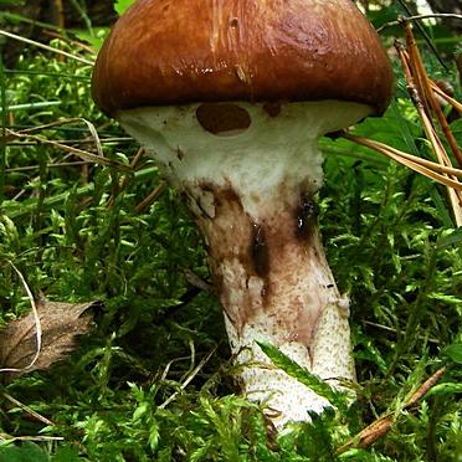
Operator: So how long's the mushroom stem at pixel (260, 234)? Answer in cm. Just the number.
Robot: 6.7
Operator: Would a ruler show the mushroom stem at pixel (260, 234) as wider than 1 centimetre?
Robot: yes
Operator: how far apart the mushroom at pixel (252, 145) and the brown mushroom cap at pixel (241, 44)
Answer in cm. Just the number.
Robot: 2.7
